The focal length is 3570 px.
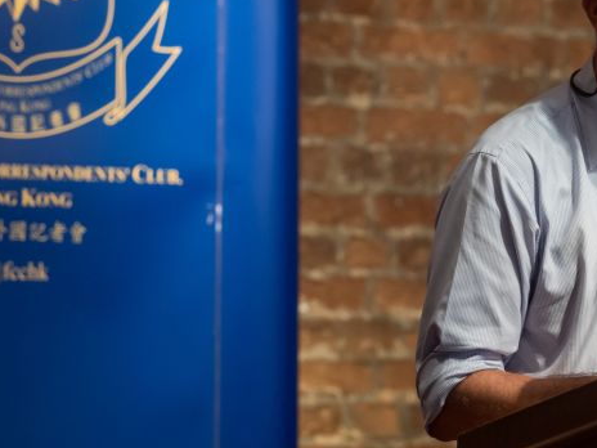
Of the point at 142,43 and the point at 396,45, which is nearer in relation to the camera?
the point at 142,43

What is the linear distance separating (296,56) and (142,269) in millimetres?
508

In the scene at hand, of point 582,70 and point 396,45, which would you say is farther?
point 396,45

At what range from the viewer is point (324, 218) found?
26.3ft

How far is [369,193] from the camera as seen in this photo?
808cm

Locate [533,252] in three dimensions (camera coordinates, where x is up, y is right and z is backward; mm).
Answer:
(-42, 342, -5196)

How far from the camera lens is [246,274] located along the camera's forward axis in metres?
5.31

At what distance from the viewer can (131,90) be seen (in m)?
5.22

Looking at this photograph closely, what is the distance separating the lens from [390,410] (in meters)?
8.01

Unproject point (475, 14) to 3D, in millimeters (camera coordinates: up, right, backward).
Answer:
(485, 410, -8269)

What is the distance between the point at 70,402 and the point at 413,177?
3080 mm

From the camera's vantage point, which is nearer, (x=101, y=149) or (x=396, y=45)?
(x=101, y=149)

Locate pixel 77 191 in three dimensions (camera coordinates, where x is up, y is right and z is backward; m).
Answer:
(0.05, -0.32, -5.16)

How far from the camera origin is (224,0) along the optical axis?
5.35m

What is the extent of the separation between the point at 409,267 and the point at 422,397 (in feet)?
9.68

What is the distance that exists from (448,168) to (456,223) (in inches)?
116

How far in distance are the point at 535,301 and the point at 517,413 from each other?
0.99 metres

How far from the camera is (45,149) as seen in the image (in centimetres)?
514

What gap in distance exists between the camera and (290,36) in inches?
217

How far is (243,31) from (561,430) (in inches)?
59.2

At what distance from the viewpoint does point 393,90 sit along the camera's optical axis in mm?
8135
